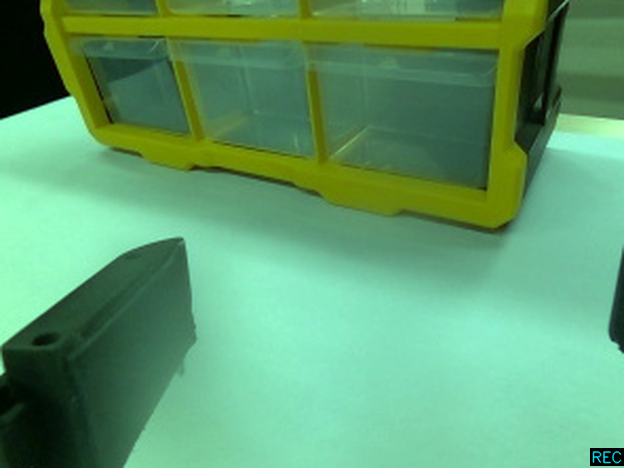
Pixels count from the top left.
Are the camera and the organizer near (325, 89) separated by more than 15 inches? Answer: no
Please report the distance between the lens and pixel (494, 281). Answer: approx. 9.4 inches
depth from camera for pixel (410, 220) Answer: approx. 11.7 inches
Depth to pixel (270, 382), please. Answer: approx. 8.1 inches
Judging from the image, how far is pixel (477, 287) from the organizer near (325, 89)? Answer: approx. 6.1 inches
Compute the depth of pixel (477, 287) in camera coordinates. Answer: approx. 9.3 inches
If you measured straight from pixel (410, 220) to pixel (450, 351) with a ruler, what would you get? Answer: approx. 4.4 inches
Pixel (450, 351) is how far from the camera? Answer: approx. 8.1 inches
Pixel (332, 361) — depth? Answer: approx. 8.3 inches
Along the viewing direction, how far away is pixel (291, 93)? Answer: approx. 12.3 inches
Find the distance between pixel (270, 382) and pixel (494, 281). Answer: approx. 5.0 inches
